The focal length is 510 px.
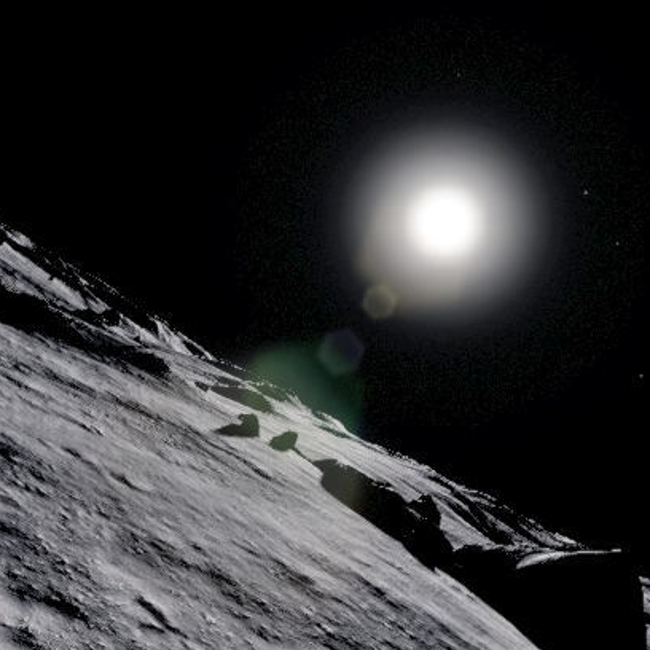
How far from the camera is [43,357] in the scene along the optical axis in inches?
1131

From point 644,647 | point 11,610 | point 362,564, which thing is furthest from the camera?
point 644,647

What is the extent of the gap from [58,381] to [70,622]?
1913cm

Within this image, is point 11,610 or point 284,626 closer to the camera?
point 11,610

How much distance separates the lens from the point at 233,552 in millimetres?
12900

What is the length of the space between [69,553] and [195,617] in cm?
238

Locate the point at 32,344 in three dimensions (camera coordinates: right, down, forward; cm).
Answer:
(-1685, 124, 3117)

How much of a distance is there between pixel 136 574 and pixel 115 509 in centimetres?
305

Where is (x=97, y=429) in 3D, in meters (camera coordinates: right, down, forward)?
(-7.99, 3.77, 18.90)

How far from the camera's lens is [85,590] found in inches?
318

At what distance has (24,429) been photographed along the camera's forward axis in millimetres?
14738

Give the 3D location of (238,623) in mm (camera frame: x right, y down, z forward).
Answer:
(-1512, 5393, 9317)

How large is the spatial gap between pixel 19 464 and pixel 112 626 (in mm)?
5988

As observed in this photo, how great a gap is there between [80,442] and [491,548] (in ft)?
85.6

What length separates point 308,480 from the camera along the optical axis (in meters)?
30.0

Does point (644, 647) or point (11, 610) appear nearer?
point (11, 610)

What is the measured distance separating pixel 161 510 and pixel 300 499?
1100 cm

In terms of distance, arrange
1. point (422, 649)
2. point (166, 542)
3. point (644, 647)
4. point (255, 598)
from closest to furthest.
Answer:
point (255, 598), point (166, 542), point (422, 649), point (644, 647)

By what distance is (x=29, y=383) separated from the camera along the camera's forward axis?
21.0 meters

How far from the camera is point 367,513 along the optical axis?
32.9 meters

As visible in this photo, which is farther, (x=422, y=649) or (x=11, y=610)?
(x=422, y=649)

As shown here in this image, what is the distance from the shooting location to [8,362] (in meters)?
23.1

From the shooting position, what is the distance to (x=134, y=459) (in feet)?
56.3
